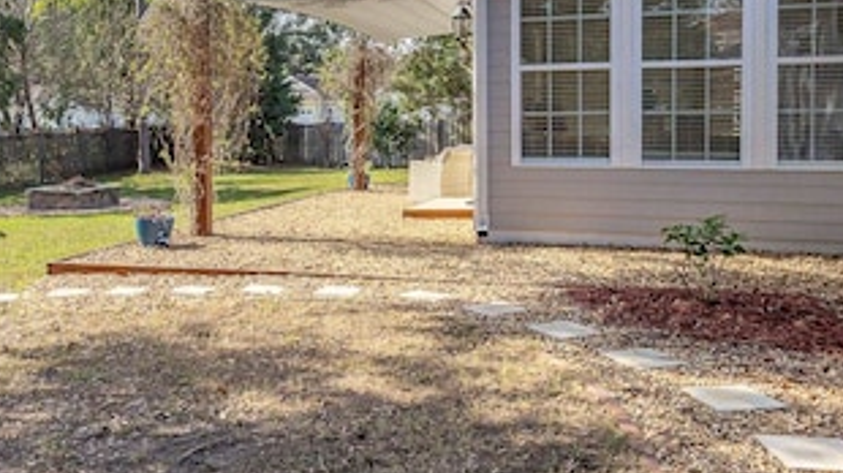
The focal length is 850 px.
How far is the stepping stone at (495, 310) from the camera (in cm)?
552.0
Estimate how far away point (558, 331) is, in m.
4.941
